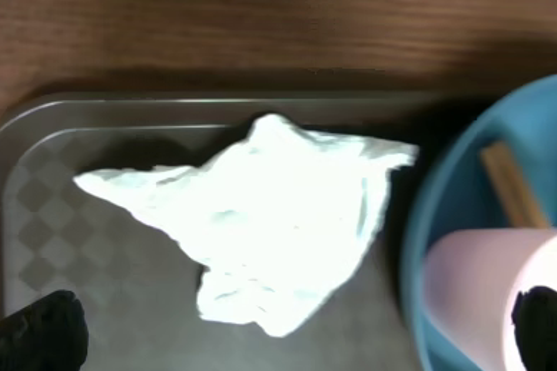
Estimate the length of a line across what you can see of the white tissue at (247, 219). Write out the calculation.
Actual size ≈ 14.1 cm
Endpoints: (74, 181), (368, 246)
Size in the image = √((368 - 74)² + (246 - 181)²) = 301 px
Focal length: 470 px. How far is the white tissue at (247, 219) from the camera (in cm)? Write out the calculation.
Depth = focal length × actual size / size in the image = 470 × 14.1 / 301 = 22.0 cm
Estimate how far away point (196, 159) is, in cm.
22.7
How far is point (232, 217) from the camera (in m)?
0.217
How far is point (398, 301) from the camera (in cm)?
25.0
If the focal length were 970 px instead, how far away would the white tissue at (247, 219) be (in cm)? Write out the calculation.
Depth = focal length × actual size / size in the image = 970 × 14.1 / 301 = 45.4 cm
